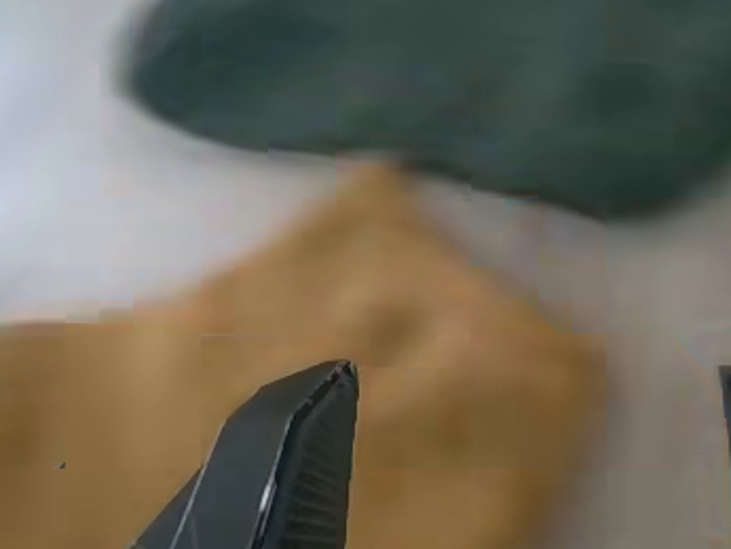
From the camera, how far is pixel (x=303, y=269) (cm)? 17.9 centimeters
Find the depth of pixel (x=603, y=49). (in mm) 171 millimeters
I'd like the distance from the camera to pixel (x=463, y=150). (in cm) 17.7 centimeters
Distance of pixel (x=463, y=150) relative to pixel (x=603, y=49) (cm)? 3.6 centimeters
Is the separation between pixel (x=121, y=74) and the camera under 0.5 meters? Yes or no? yes
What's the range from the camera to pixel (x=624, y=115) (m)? 0.157 meters
